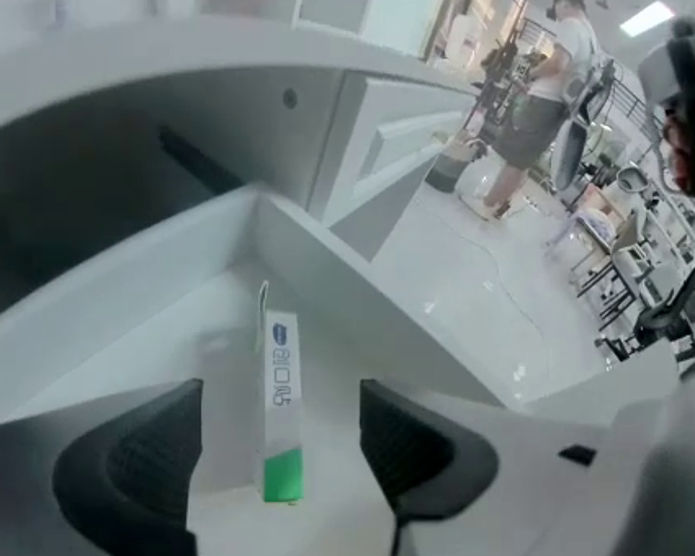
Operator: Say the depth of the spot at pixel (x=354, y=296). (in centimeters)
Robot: 19.8 centimeters
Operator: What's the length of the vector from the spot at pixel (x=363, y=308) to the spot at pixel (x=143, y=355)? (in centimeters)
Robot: 18.5 centimeters
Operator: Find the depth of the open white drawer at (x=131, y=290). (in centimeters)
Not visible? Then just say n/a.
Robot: 13.0 centimeters
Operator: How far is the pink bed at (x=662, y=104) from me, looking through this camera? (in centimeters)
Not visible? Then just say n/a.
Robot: n/a
